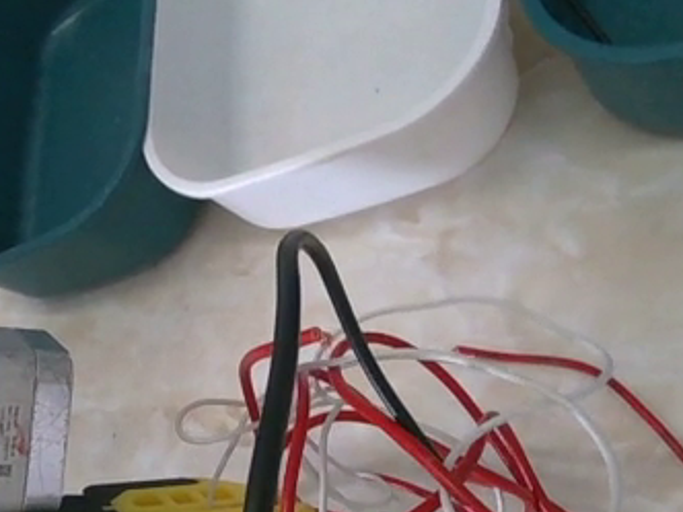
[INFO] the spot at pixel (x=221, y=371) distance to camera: 37 centimetres.
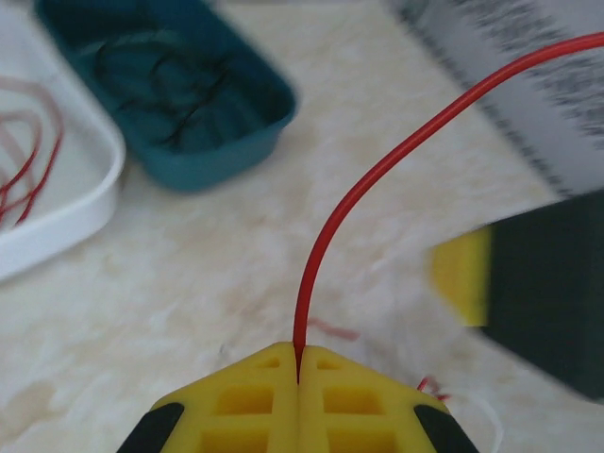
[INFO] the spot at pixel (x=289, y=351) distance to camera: 9 centimetres.
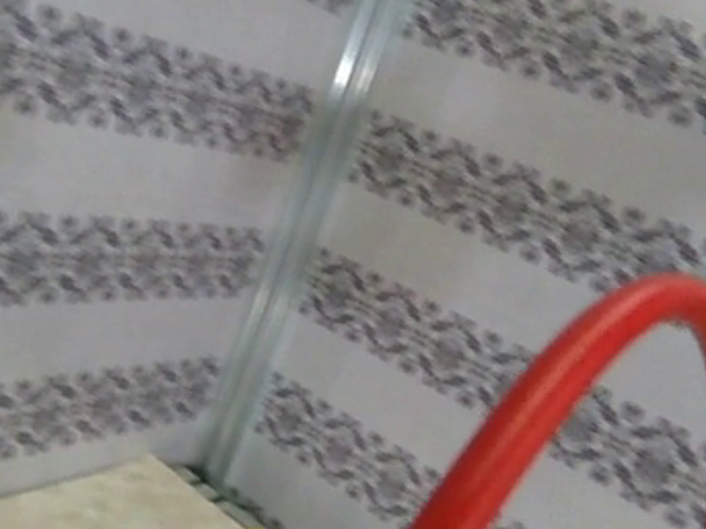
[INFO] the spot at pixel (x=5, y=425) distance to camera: 58 centimetres.
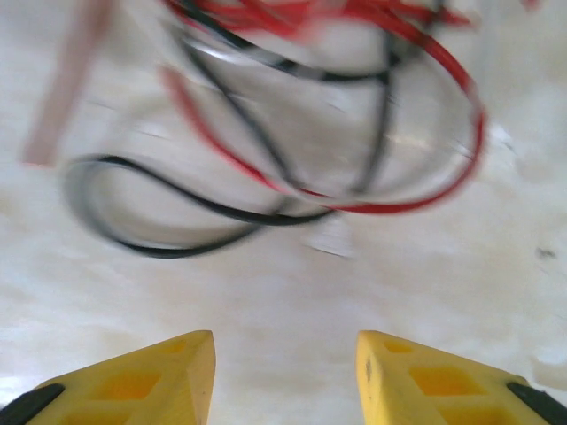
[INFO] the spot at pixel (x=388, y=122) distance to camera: 10 centimetres.
